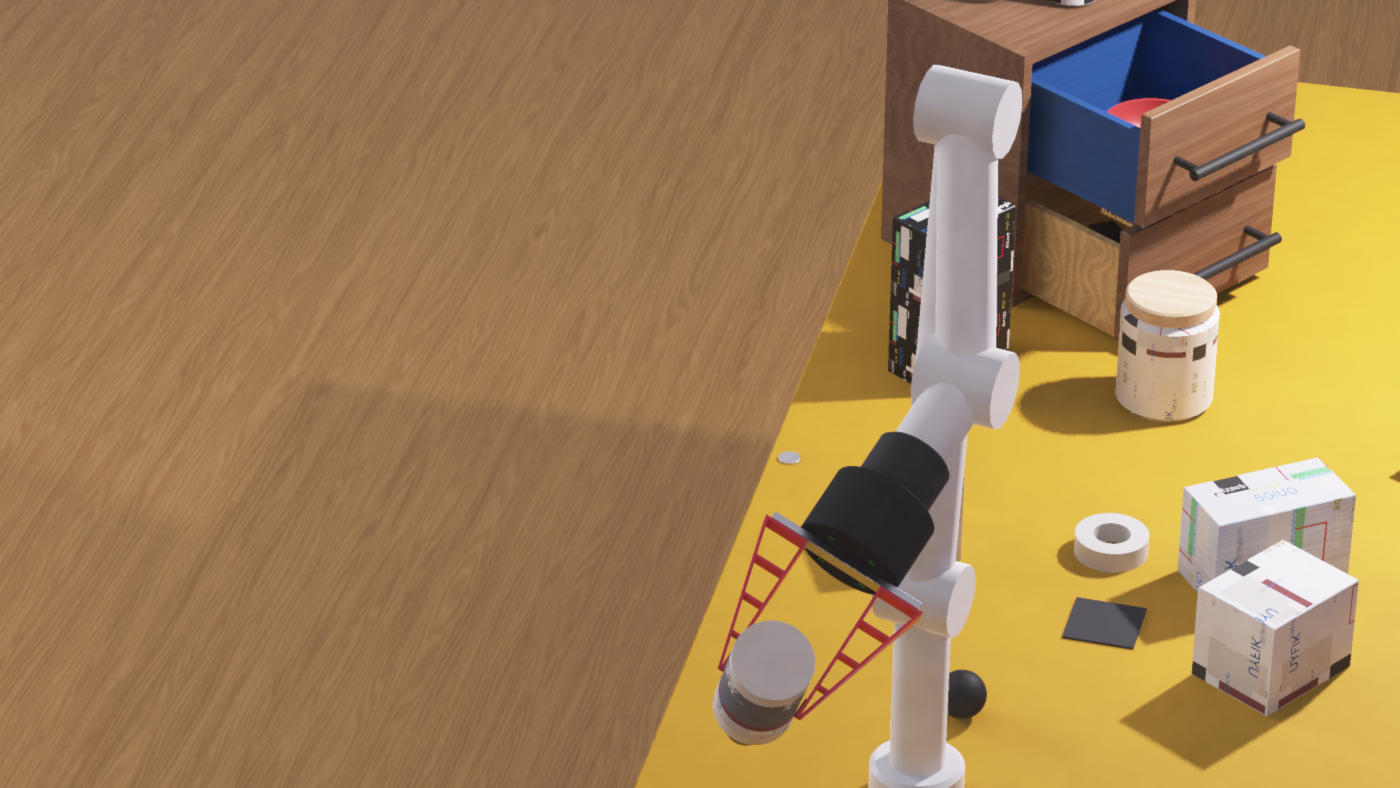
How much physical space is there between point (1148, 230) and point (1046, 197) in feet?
0.643

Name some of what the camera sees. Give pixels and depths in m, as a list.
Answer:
- ball (965, 694): 3.411 m

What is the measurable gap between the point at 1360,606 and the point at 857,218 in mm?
2385

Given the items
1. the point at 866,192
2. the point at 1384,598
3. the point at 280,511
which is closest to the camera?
the point at 1384,598

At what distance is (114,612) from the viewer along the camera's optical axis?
5076 mm

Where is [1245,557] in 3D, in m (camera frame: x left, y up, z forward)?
(-0.453, -0.136, 3.553)

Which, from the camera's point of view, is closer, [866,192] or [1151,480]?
[1151,480]

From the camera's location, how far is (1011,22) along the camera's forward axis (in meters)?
3.914

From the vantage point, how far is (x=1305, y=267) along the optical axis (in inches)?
159.75

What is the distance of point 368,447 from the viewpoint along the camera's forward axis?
212.21 inches

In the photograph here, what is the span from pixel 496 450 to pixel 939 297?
2.358m

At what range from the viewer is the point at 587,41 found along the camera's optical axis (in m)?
6.351

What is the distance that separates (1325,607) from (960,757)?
33.5 centimetres

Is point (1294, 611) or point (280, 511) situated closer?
point (1294, 611)

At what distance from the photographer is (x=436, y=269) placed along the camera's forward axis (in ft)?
18.940

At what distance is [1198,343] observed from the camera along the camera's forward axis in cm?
377.8

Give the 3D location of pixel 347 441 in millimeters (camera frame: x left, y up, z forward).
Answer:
(445, -60, 5402)

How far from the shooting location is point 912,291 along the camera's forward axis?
382.4 cm
